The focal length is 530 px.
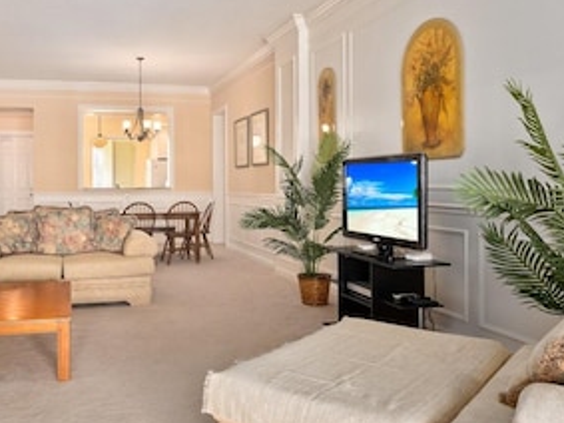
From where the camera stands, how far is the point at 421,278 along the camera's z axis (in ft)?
12.5

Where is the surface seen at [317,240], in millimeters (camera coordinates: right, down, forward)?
(313, 289, 5657)

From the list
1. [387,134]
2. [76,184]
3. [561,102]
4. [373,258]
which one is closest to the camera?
[561,102]

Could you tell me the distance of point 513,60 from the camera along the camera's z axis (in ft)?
11.0

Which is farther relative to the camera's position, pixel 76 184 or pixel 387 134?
pixel 76 184

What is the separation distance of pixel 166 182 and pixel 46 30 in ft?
13.5

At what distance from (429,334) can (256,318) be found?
215 centimetres

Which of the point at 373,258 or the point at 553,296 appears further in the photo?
the point at 373,258

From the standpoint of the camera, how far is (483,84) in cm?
358

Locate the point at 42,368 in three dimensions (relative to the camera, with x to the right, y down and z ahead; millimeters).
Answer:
(-1442, 938, 3025)

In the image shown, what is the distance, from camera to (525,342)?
3.35 m

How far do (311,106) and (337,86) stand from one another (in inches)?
23.2

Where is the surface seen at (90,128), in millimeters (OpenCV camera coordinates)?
(-3335, -1430, 8719)

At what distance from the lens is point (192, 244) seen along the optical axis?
8.03 metres

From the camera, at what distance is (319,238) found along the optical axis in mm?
5652

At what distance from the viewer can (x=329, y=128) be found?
529cm

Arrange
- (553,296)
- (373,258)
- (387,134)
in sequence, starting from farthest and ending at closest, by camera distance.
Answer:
1. (387,134)
2. (373,258)
3. (553,296)

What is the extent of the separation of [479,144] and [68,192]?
6730 mm

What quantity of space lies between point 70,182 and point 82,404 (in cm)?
651

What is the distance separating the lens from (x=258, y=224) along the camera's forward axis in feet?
16.1

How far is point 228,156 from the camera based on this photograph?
8530 mm

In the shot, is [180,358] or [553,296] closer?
[553,296]

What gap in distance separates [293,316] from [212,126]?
5.32 m
